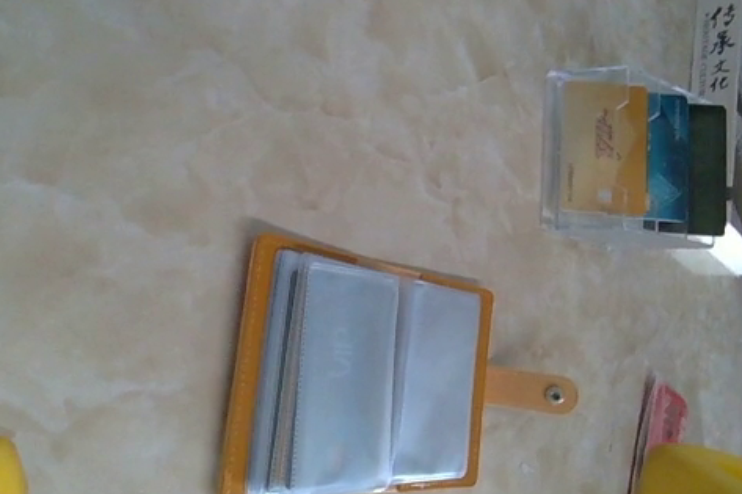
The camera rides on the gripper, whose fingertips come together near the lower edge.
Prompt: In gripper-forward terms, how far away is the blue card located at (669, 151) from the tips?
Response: 0.323 m.

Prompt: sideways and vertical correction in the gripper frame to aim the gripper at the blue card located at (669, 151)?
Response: Right 0.223 m and down 0.049 m.

